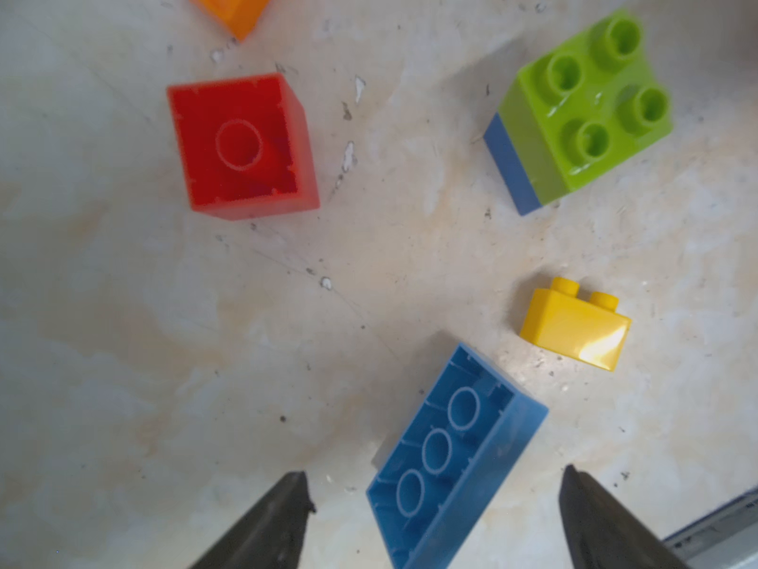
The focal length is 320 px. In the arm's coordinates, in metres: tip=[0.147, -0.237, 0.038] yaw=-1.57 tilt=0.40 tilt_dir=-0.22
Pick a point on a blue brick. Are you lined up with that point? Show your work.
Blue brick: at (456, 452)
Spot straight below the gripper: (425, 470)
Gap right in the image ≈ 0.009 m
Gap up in the image ≈ 0.006 m
Image right, in the arm's axes = (cos(yaw), sin(yaw)) = (cos(-1.57), sin(-1.57)) = (0.001, -1.000)
Image up, in the arm's axes = (-sin(yaw), cos(yaw)) = (1.000, 0.001)
Move = gap right × image right + gap up × image up = 0.009 × (0.001, -1.000) + 0.006 × (1.000, 0.001) = (0.006, -0.009) m
New position = tip + move = (0.147, -0.237) + (0.006, -0.009) = (0.153, -0.246) m
Distance to move = √(0.006² + (-0.009)²) = 0.011 m
Lined up (within 0.02 m)? 0.011 < 0.02, so yes
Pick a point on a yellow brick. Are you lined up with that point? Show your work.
Yellow brick: at (576, 325)
Spot straight below the gripper: (425, 470)
Gap right in the image ≈ 0.051 m
Gap up in the image ≈ 0.041 m
Image right, in the arm's axes = (cos(yaw), sin(yaw)) = (cos(-1.57), sin(-1.57)) = (0.001, -1.000)
Image up, in the arm's axes = (-sin(yaw), cos(yaw)) = (1.000, 0.001)
Move = gap right × image right + gap up × image up = 0.051 × (0.001, -1.000) + 0.041 × (1.000, 0.001) = (0.041, -0.051) m
New position = tip + move = (0.147, -0.237) + (0.041, -0.051) = (0.188, -0.288) m
Distance to move = √(0.041² + (-0.051)²) = 0.065 m
Lined up (within 0.02 m)? 0.065 ≥ 0.02, so no
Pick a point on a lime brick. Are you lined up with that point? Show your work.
Lime brick: at (591, 103)
Spot straight below the gripper: (425, 470)
Gap right in the image ≈ 0.039 m
Gap up in the image ≈ 0.096 m
Image right, in the arm's axes = (cos(yaw), sin(yaw)) = (cos(-1.57), sin(-1.57)) = (0.001, -1.000)
Image up, in the arm's axes = (-sin(yaw), cos(yaw)) = (1.000, 0.001)
Move = gap right × image right + gap up × image up = 0.039 × (0.001, -1.000) + 0.096 × (1.000, 0.001) = (0.096, -0.039) m
New position = tip + move = (0.147, -0.237) + (0.096, -0.039) = (0.243, -0.276) m
Distance to move = √(0.096² + (-0.039)²) = 0.104 m
Lined up (within 0.02 m)? 0.104 ≥ 0.02, so no
